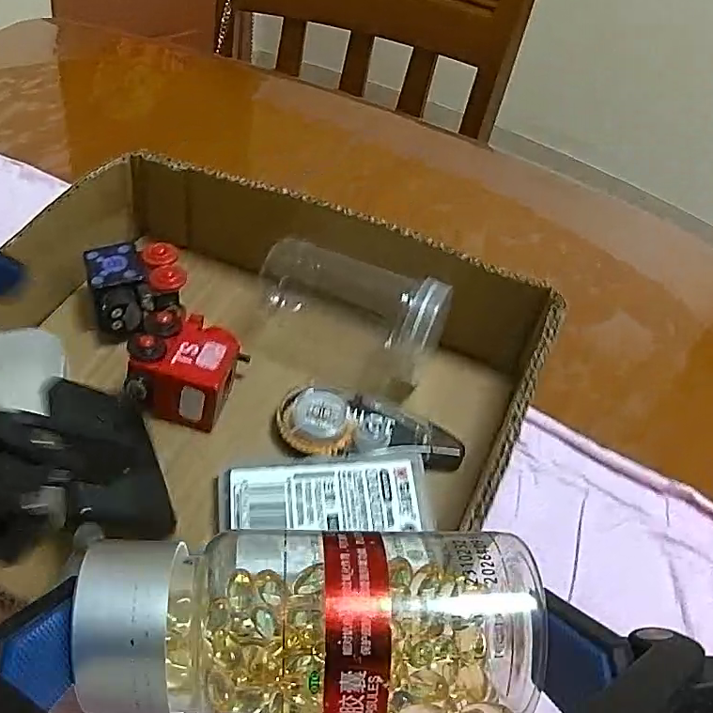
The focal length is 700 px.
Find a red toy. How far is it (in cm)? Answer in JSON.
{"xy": [179, 375], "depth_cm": 30.1}
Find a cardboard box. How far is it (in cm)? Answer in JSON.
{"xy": [476, 388], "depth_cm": 35.5}
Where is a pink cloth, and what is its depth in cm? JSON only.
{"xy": [633, 545], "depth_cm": 31.5}
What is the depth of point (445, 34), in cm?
69.3
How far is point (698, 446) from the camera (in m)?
0.361
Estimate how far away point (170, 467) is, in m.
0.308
